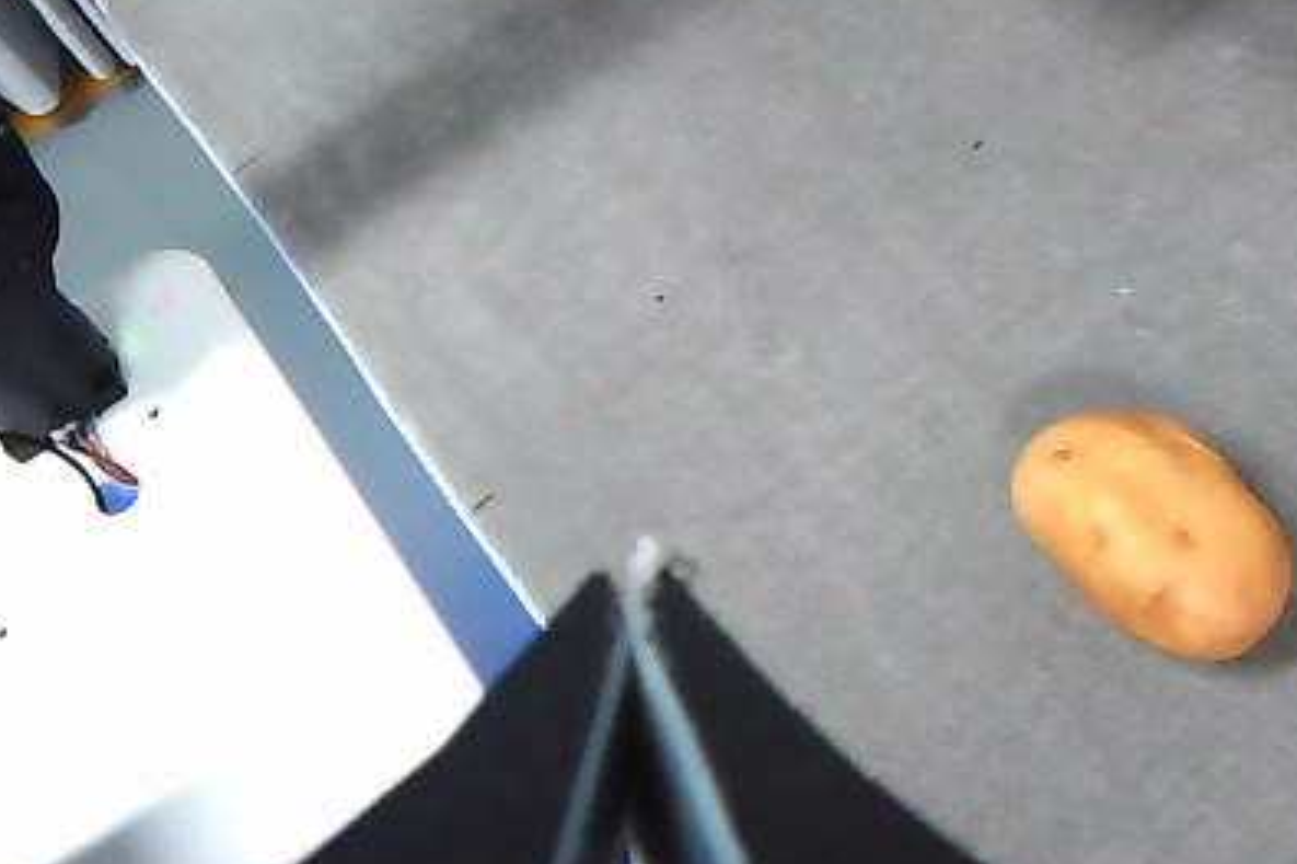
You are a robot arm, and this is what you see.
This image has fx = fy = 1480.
Relative to the potato, is steering to the right a move toward or away from it? Return JSON. Answer: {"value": "toward"}
Measuring x from the photo's centre, increasing to the right, is the potato's horizontal error positive or negative? Return JSON. Answer: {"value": "positive"}
